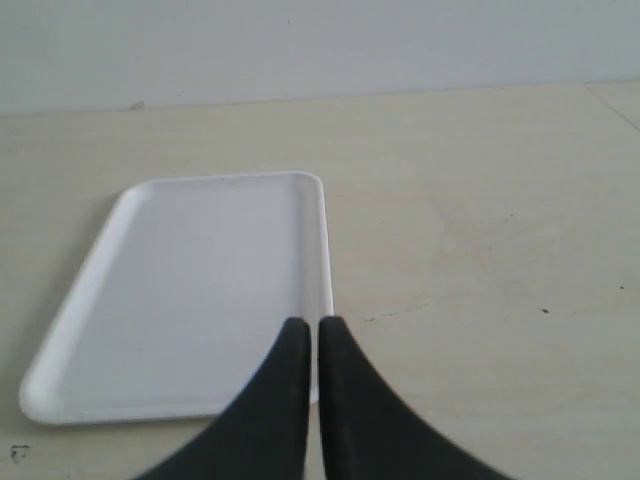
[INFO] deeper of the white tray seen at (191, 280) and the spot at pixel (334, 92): The spot at pixel (334, 92)
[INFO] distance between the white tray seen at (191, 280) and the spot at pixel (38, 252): 5.9 inches
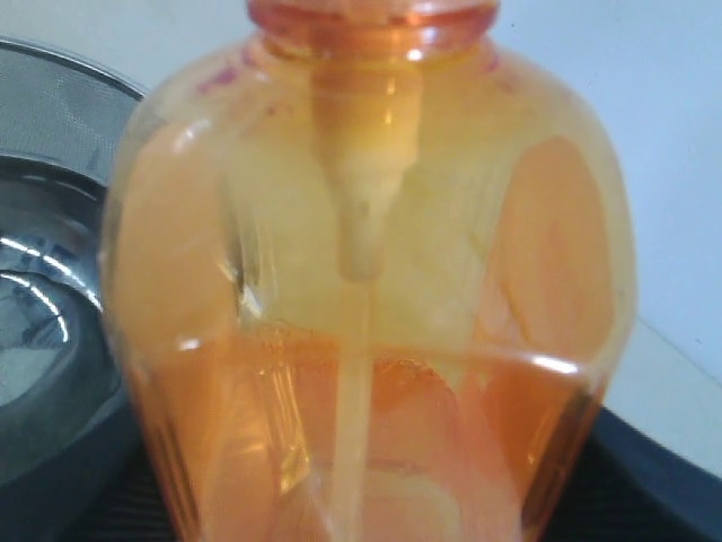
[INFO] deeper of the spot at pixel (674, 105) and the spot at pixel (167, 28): The spot at pixel (167, 28)
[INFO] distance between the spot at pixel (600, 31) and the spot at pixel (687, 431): 10.5 inches
